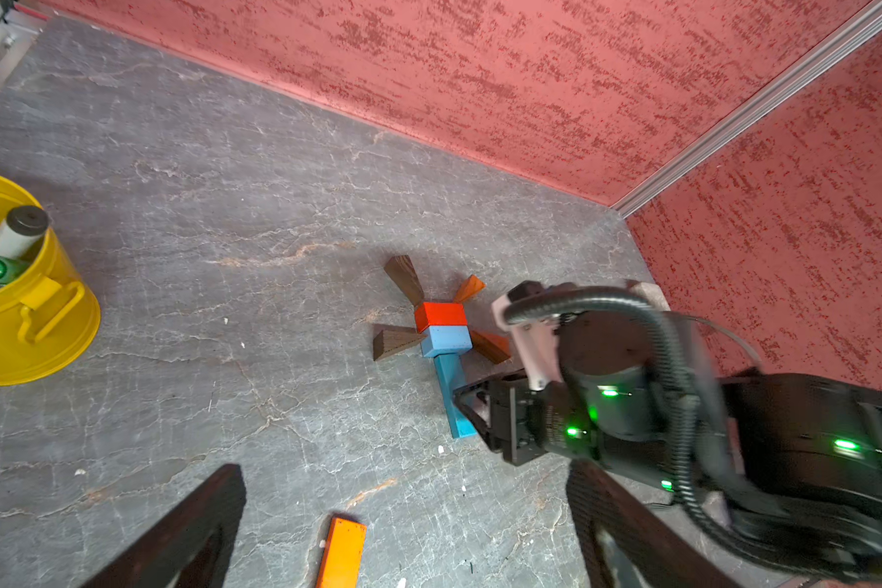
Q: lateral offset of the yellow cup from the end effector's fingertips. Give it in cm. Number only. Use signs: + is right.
-24.1
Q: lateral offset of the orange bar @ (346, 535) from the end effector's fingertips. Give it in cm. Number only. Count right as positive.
-5.1
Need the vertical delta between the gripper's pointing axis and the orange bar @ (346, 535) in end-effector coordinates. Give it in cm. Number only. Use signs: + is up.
-21.2
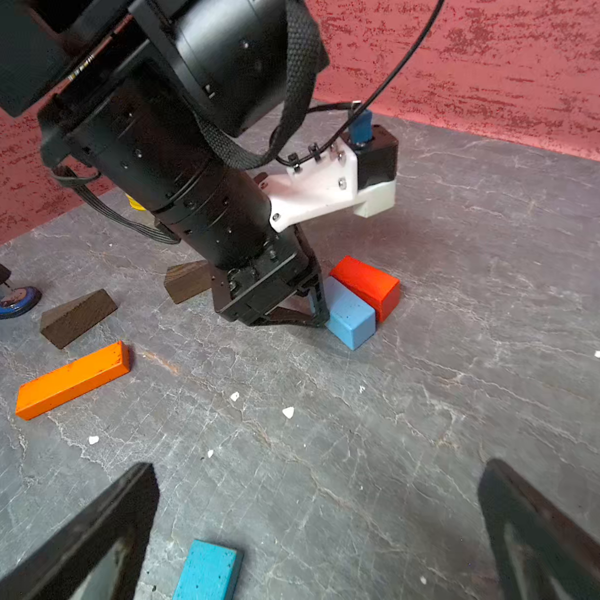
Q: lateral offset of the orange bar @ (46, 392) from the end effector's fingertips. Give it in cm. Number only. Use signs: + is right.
-23.1
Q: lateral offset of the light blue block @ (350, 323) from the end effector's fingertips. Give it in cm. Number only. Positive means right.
2.9
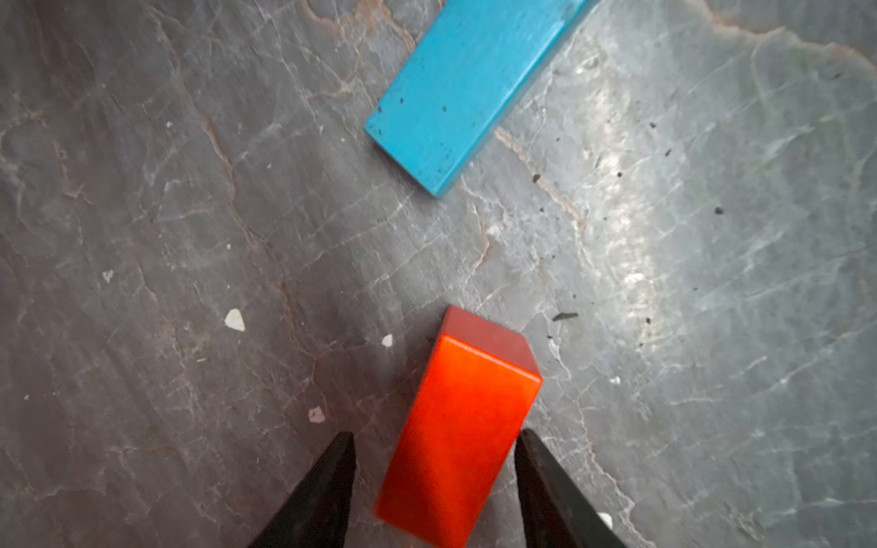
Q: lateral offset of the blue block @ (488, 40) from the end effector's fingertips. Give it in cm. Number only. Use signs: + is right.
1.4
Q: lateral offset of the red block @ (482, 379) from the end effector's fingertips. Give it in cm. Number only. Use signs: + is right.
1.2
